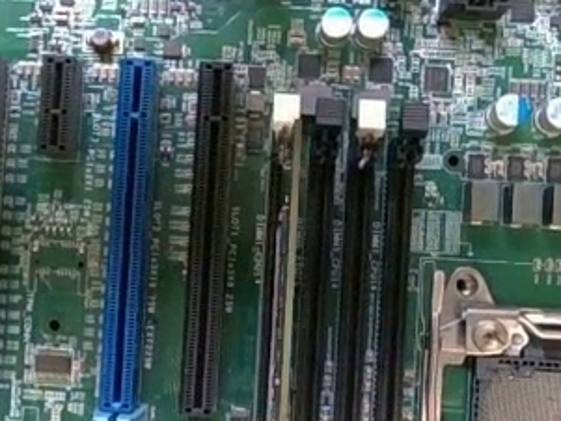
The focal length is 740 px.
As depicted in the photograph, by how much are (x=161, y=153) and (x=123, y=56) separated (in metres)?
0.028

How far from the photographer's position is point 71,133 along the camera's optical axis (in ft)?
0.620

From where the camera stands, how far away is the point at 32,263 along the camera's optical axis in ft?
0.628

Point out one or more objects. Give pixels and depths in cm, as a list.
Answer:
- green main board (38, 289): 19.1 cm
- ram (282, 347): 18.2 cm

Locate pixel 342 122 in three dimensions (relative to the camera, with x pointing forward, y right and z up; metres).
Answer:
(0.182, 0.015, 0.021)

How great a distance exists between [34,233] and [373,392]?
99 millimetres

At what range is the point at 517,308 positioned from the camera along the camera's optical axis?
194mm

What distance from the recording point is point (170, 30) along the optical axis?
199 mm

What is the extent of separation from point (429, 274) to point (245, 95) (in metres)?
0.068

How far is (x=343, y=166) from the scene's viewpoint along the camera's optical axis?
7.63 inches

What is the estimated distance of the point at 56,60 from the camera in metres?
0.187

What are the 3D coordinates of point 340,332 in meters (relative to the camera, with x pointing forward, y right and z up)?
(0.190, 0.015, -0.032)

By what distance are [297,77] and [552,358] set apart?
9.9 centimetres

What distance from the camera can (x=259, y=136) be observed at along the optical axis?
197 millimetres

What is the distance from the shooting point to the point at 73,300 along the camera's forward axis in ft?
0.626
